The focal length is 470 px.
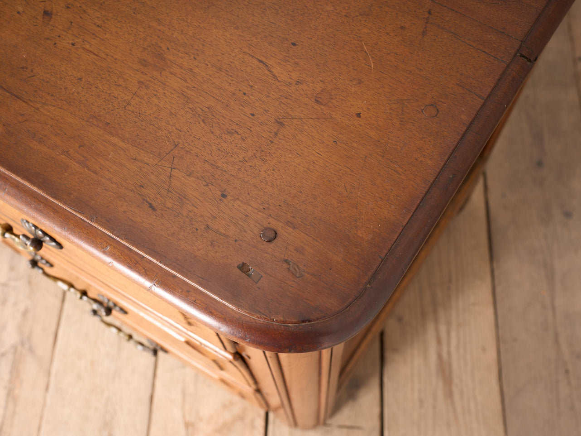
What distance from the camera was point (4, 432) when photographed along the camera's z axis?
0.95 meters

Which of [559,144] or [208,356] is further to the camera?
[559,144]

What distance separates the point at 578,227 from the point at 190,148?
989mm

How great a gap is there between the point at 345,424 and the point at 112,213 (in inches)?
28.6

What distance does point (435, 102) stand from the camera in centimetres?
45

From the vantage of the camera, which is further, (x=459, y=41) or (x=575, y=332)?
(x=575, y=332)

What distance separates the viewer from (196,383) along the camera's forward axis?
0.98 m

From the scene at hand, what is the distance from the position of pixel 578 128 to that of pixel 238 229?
109cm

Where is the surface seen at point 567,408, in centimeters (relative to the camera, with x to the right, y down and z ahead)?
(55, 38, 94)

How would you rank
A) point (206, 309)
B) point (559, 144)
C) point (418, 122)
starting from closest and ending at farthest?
point (206, 309) < point (418, 122) < point (559, 144)

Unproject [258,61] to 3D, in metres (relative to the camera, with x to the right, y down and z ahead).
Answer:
(-0.03, -0.16, 0.47)

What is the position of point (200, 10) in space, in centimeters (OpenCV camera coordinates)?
(-9, -22, 50)

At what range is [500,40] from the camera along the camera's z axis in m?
0.47

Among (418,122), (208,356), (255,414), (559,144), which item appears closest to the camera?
(418,122)

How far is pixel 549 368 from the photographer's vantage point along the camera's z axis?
3.17ft

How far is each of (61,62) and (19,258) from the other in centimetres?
76

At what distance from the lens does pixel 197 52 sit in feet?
1.56

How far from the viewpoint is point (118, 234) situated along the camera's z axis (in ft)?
1.31

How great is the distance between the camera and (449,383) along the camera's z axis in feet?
3.14

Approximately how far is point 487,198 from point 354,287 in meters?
0.84

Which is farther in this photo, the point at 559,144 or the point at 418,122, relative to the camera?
the point at 559,144

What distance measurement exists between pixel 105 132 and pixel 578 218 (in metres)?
1.06

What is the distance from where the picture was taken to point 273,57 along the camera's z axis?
47 cm
